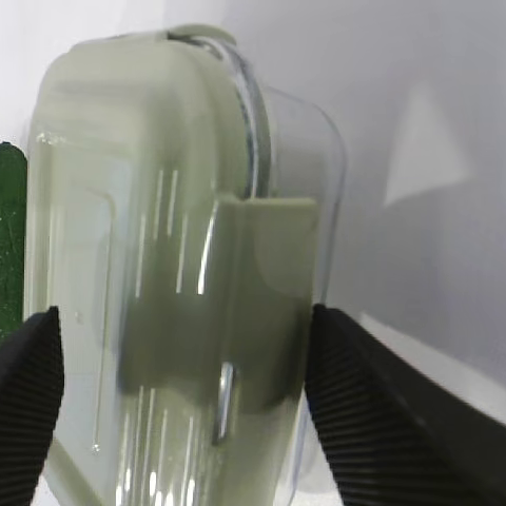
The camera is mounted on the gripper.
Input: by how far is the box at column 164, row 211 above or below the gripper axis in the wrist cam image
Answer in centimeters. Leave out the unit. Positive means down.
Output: -3.3
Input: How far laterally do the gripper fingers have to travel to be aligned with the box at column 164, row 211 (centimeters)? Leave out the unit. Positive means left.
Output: 0.3
